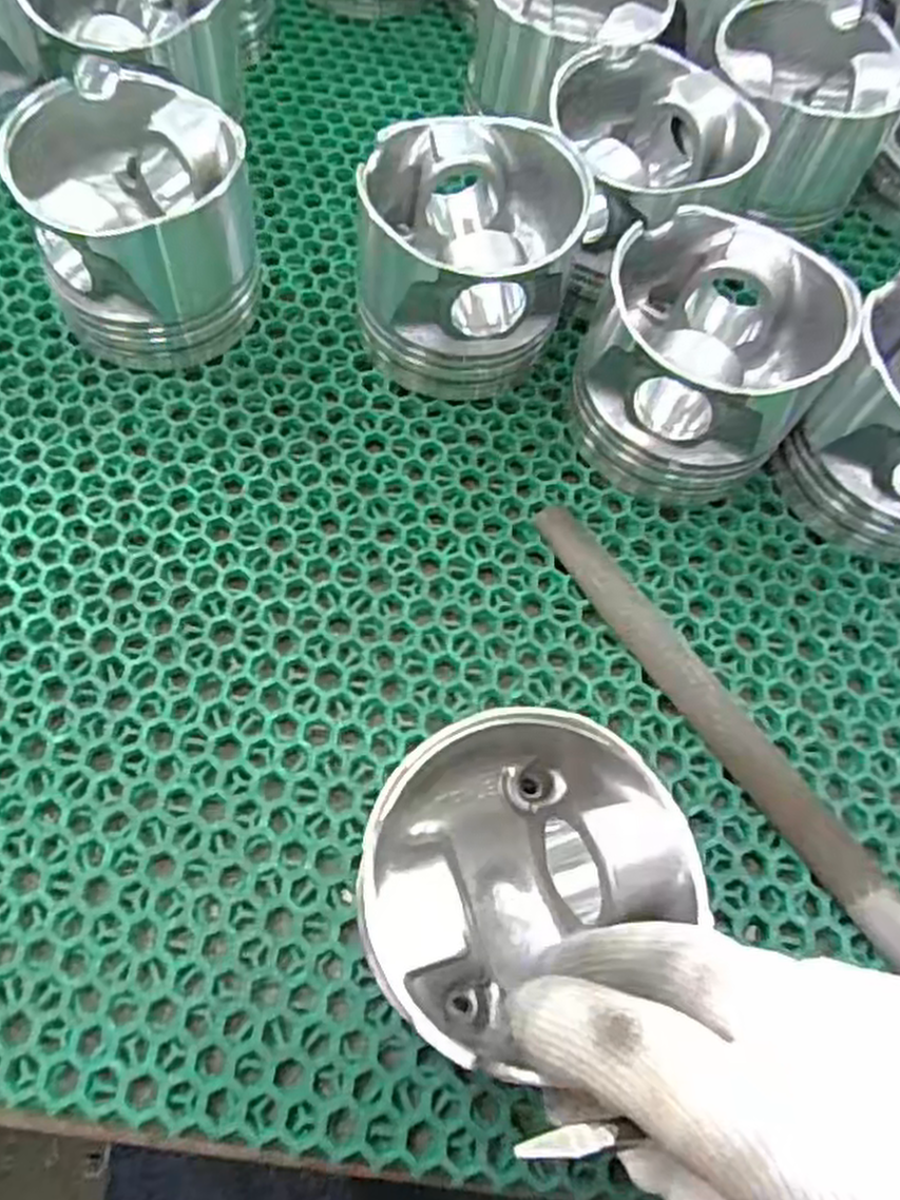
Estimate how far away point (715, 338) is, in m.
0.286
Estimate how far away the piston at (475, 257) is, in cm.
33.8
